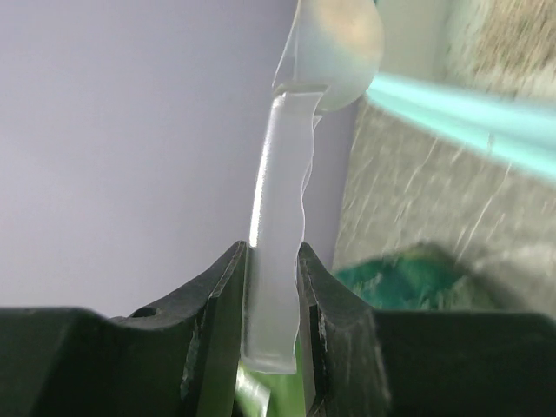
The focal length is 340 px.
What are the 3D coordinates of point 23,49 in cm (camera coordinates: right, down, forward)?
(-45.5, -27.4, 59.0)

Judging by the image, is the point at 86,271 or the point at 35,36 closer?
the point at 35,36

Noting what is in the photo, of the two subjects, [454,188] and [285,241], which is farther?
[454,188]

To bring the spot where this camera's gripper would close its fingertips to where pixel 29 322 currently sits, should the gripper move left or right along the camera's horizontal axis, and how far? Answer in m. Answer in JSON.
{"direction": "left", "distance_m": 0.020}

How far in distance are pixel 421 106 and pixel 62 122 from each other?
65.4 cm

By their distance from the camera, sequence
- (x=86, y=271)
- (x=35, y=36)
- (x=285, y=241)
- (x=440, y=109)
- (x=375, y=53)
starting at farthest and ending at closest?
(x=86, y=271)
(x=35, y=36)
(x=440, y=109)
(x=375, y=53)
(x=285, y=241)

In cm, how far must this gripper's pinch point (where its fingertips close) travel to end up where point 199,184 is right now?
60.2

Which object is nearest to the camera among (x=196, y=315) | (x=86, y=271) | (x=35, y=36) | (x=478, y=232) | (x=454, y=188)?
(x=196, y=315)

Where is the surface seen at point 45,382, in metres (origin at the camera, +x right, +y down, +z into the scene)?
(-0.021, 0.016, 0.030)

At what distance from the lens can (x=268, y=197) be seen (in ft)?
0.464

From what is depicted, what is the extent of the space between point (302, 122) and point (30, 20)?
26.41 inches

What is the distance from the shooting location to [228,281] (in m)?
0.097

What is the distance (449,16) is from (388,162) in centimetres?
22.2

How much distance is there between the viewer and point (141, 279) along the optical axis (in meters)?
0.748

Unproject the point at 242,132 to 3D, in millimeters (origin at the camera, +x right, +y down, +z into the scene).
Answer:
(-86, -154, 708)

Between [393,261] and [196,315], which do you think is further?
[393,261]

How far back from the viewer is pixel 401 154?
0.531 metres

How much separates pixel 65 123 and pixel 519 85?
2.346ft

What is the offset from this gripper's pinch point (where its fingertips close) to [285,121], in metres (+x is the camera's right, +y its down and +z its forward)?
(0.006, -0.059, 0.011)

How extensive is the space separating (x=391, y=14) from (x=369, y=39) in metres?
0.314

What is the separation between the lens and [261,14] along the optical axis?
0.655m

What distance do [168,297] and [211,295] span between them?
11mm

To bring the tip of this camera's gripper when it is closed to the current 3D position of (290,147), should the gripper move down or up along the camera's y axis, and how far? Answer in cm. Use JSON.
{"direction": "up", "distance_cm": 4.5}

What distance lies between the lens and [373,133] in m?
0.627

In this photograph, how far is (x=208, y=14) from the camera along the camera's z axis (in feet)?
2.096

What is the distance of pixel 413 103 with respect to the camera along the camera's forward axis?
0.253 m

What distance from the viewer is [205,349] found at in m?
0.071
